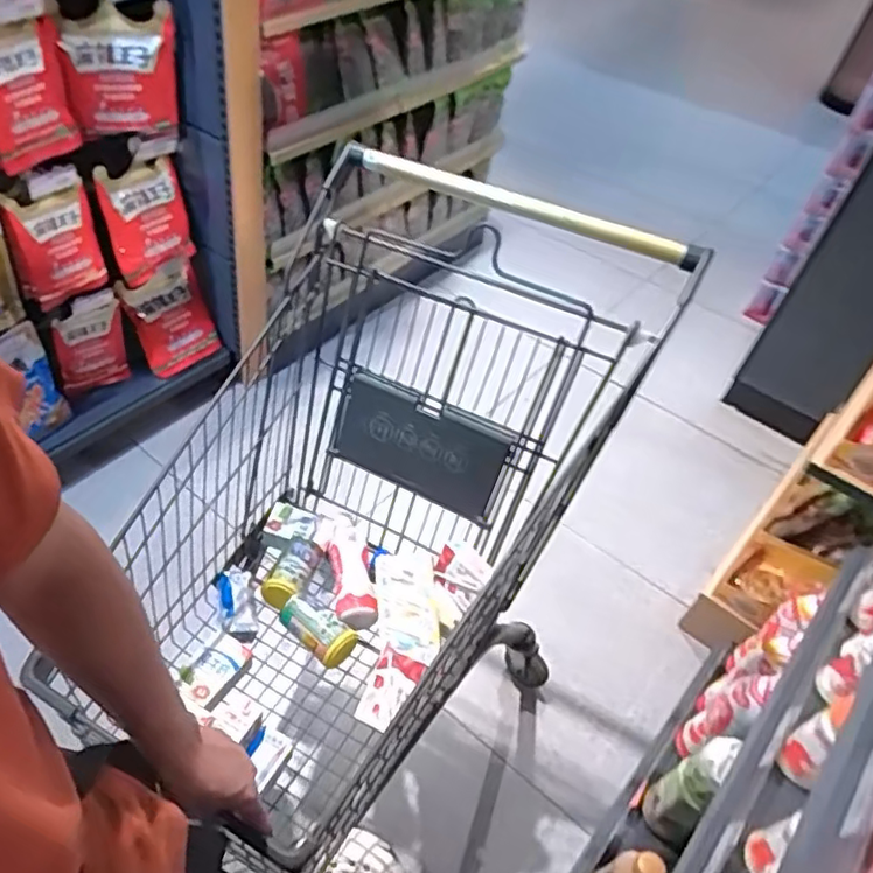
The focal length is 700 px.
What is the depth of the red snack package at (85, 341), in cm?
173.2
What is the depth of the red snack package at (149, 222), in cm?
167.6
